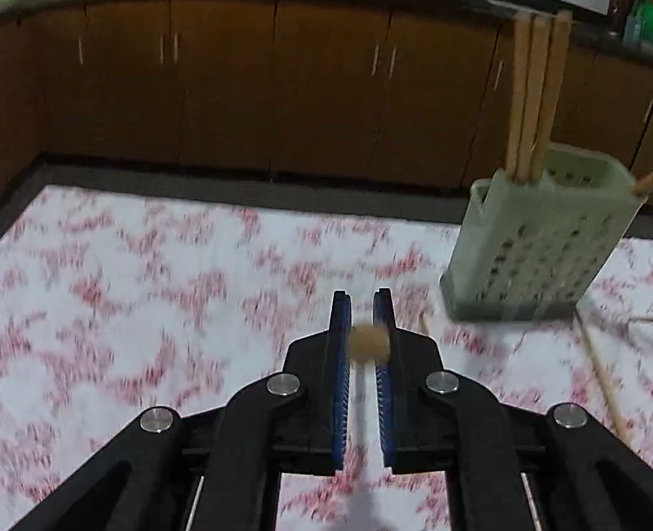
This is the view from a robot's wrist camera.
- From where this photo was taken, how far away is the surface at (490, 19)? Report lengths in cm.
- 111.7 centimeters.
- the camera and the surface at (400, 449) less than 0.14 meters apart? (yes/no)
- Yes.
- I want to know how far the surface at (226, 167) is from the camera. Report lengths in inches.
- 62.4 inches.
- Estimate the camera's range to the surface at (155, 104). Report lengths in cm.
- 138.6 centimeters.
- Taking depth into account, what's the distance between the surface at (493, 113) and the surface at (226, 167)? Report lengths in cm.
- 105.6 centimeters.
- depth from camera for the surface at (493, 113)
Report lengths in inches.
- 53.1 inches.
